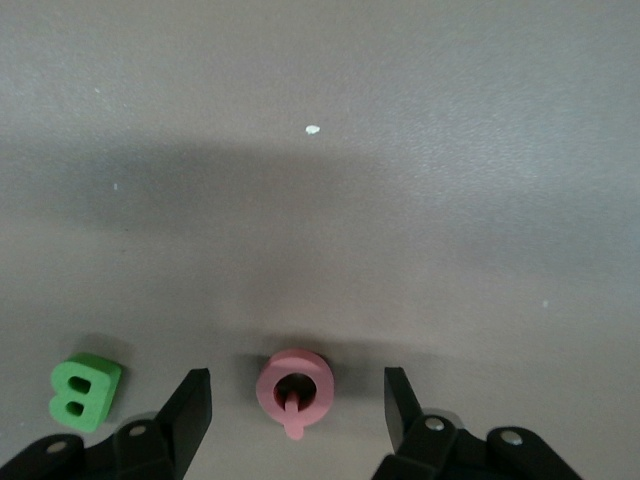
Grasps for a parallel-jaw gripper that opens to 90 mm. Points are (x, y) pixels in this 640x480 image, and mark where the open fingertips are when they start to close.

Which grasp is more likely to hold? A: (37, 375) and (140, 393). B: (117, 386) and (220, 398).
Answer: A

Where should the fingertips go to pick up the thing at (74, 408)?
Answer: [[34, 369], [138, 404]]

